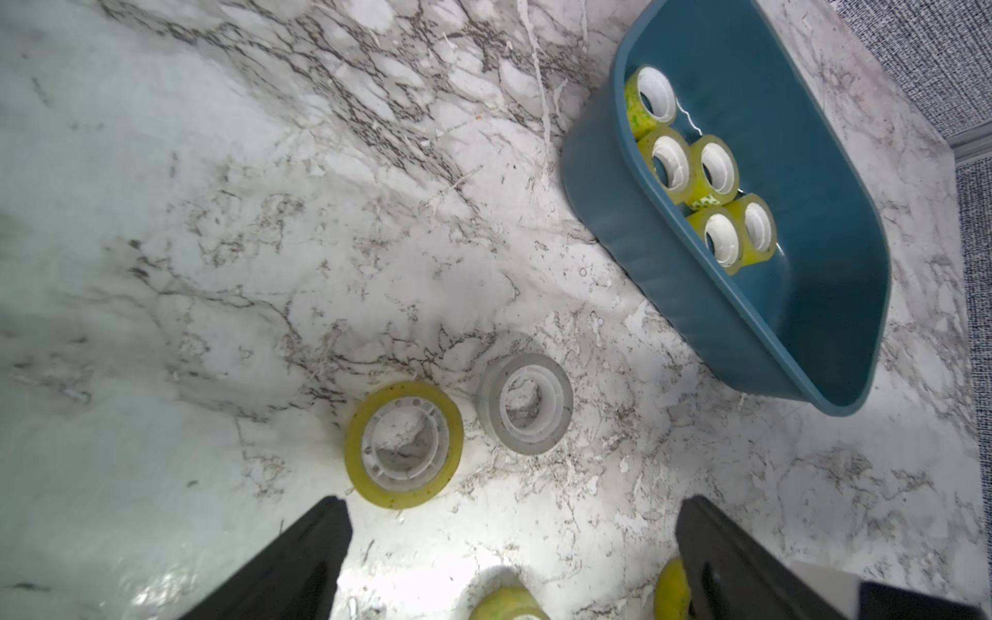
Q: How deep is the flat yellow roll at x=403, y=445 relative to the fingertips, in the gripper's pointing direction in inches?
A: roughly 2.1 inches
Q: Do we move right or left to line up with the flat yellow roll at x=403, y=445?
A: left
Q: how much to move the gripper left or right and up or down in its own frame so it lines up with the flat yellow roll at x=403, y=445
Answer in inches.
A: 1.8 inches left, then 1.2 inches down
